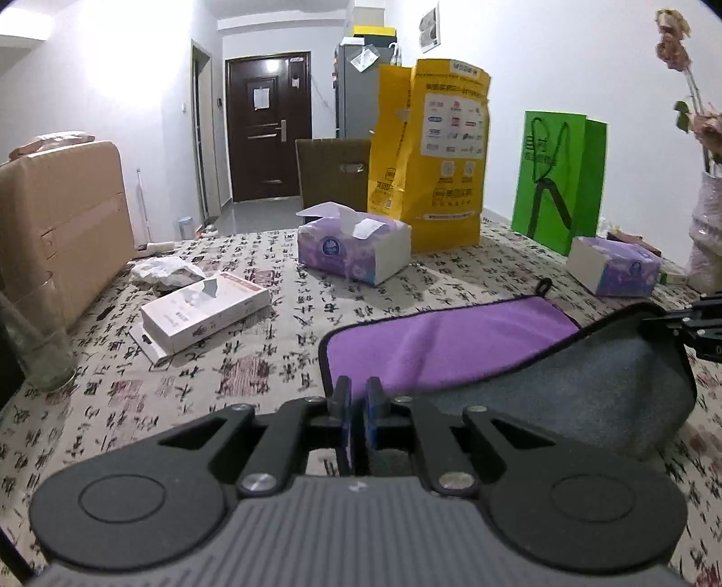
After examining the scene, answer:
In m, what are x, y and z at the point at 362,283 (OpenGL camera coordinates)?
(0.004, 0.022, -0.434)

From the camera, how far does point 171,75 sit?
6.661 feet

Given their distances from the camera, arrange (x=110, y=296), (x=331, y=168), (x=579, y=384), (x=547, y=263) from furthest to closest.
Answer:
(x=331, y=168), (x=547, y=263), (x=110, y=296), (x=579, y=384)

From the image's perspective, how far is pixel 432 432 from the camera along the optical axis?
0.079 m

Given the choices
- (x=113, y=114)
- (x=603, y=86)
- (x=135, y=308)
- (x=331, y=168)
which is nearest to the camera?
(x=135, y=308)

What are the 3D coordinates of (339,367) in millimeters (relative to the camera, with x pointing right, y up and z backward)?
(-17, -56, -282)

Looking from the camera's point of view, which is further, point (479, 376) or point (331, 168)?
point (331, 168)

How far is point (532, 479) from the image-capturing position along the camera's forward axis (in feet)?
0.177

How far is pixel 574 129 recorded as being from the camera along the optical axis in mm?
455

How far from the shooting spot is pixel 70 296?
306 millimetres

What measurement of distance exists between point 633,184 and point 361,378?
0.954 meters

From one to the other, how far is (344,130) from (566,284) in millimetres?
2791

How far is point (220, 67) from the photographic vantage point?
134.58 inches

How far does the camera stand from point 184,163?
2.627 meters

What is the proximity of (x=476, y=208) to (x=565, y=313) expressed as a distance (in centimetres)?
25.2

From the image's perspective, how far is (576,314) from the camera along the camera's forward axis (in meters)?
0.359

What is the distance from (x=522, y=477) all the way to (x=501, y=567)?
2.4 centimetres

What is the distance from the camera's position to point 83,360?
0.901ft

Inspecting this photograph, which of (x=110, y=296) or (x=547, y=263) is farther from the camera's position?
(x=547, y=263)

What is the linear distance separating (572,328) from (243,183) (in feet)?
15.291

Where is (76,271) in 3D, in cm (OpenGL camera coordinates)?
(-36.8, 3.9, -32.3)

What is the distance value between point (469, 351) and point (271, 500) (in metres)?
0.273

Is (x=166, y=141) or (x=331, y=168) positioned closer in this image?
(x=331, y=168)
